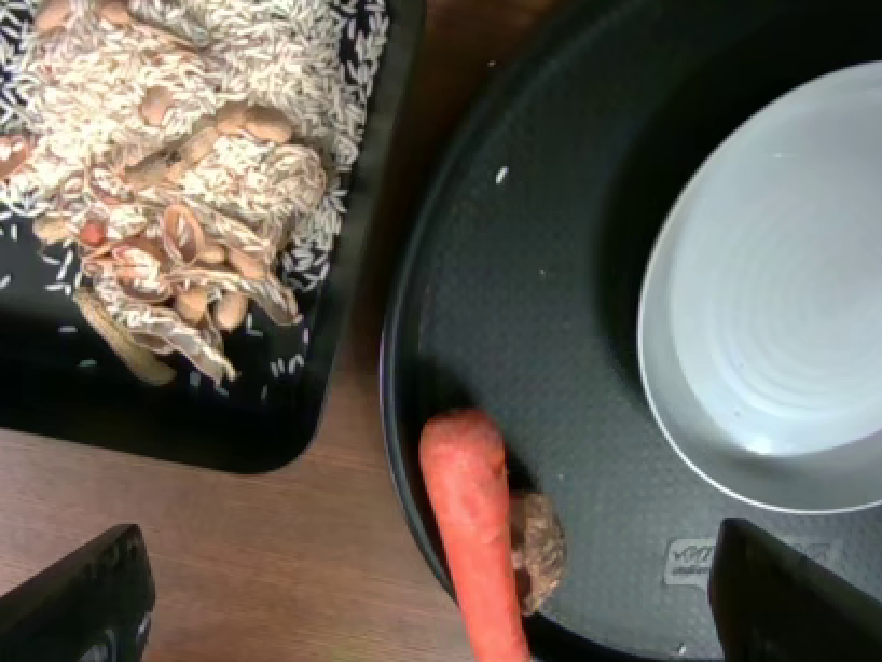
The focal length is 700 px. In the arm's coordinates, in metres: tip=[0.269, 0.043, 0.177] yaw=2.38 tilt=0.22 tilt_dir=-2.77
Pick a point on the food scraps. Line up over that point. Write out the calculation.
Food scraps: pixel (156, 160)
Where the gripper would land: (392, 285)
Offset right in the image: about -0.080 m
Offset up in the image: about 0.044 m
Image right, in the arm's axes = (cos(yaw), sin(yaw)) = (cos(2.38), sin(2.38)) = (-0.724, 0.690)
Image up, in the arm's axes = (-sin(yaw), cos(yaw)) = (-0.690, -0.724)
Move = offset right * image right + offset up * image up = -0.080 * (-0.724, 0.690) + 0.044 * (-0.690, -0.724) = (0.028, -0.087) m
New position = tip + move = (0.269, 0.043) + (0.028, -0.087) = (0.297, -0.044) m
Distance to move = sqrt(0.028^2 + (-0.087)^2) = 0.091 m
Lined up to begin with (within 0.02 m)? 0.091 >= 0.02, so no
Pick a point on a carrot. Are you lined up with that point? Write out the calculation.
Carrot: pixel (475, 548)
Where the gripper would land: (392, 285)
Offset right in the image: about 0.031 m
Offset up in the image: about -0.100 m
Image right, in the arm's axes = (cos(yaw), sin(yaw)) = (cos(2.38), sin(2.38)) = (-0.724, 0.690)
Image up, in the arm's axes = (-sin(yaw), cos(yaw)) = (-0.690, -0.724)
Move = offset right * image right + offset up * image up = 0.031 * (-0.724, 0.690) + (-0.100) * (-0.690, -0.724) = (0.047, 0.094) m
New position = tip + move = (0.269, 0.043) + (0.047, 0.094) = (0.316, 0.137) m
Distance to move = sqrt(0.047^2 + 0.094^2) = 0.105 m
Lined up (within 0.02 m)? 0.105 >= 0.02, so no
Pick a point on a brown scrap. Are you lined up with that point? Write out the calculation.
Brown scrap: pixel (542, 550)
Where the gripper would land: (392, 285)
Offset right in the image: about 0.059 m
Offset up in the image: about -0.108 m
Image right, in the arm's axes = (cos(yaw), sin(yaw)) = (cos(2.38), sin(2.38)) = (-0.724, 0.690)
Image up, in the arm's axes = (-sin(yaw), cos(yaw)) = (-0.690, -0.724)
Move = offset right * image right + offset up * image up = 0.059 * (-0.724, 0.690) + (-0.108) * (-0.690, -0.724) = (0.032, 0.119) m
New position = tip + move = (0.269, 0.043) + (0.032, 0.119) = (0.301, 0.162) m
Distance to move = sqrt(0.032^2 + 0.119^2) = 0.123 m
Lined up (within 0.02 m)? 0.123 >= 0.02, so no
